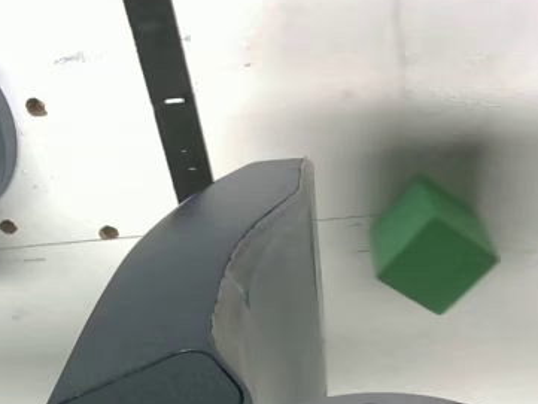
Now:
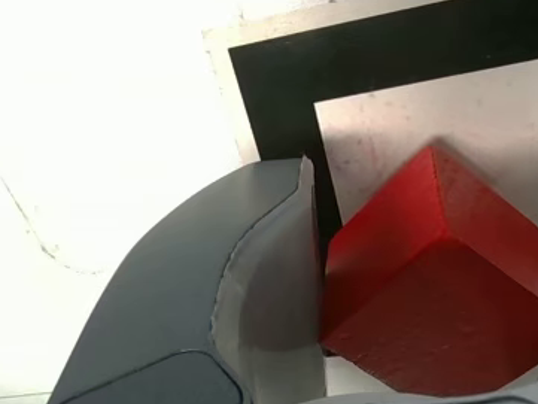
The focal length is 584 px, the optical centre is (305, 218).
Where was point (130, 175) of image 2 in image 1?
[495, 37]
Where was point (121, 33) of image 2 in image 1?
out of view
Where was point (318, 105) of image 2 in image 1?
out of view
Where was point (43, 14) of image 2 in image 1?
out of view
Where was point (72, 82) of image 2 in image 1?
out of view
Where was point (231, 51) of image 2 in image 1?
out of view
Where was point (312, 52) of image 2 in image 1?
out of view
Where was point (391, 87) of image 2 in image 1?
out of view
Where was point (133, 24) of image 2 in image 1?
out of view
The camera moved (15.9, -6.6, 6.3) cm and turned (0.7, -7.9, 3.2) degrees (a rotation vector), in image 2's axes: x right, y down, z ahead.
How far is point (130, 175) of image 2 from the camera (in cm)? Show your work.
Same point in image 1: (495, 37)
Lens distortion: small
With the camera's turn undone = (495, 37) rotated by (-0.7, 7.9, -3.2) degrees = (577, 22)
Shift in x = 577 - 130 = 447 px
Pixels from centre = 577 - 305 = 272 px
Depth = (focal length * move right - pixels from centre * move ahead) / shift = (584 * 15.9 - 272 * 6.3) / 447 = (9285.6 - 1713.6) / 447 = 7572 / 447 = 16.9 cm
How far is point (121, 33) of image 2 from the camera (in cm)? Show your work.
Same point in image 1: out of view, so can't triangulate
Estimated depth: about 14.7 cm
